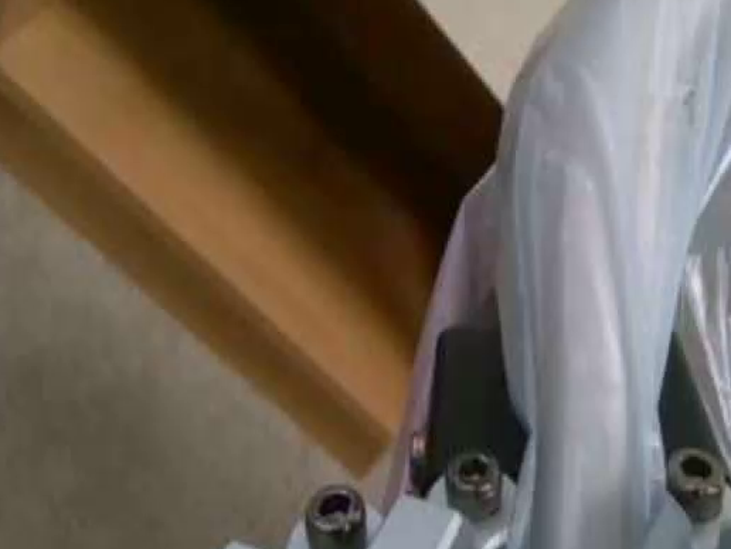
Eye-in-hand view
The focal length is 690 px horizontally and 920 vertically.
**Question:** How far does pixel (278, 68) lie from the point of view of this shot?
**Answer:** approx. 625 millimeters

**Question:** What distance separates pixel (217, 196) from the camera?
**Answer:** approx. 515 millimeters

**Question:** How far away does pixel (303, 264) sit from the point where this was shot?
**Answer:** approx. 541 millimeters

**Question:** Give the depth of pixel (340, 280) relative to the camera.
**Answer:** approx. 561 millimeters

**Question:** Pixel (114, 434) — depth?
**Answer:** approx. 470 millimeters

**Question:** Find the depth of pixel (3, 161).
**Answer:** approx. 499 millimeters

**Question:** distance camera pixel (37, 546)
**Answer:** approx. 418 millimeters

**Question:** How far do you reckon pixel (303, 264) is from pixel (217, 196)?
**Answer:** approx. 72 millimeters

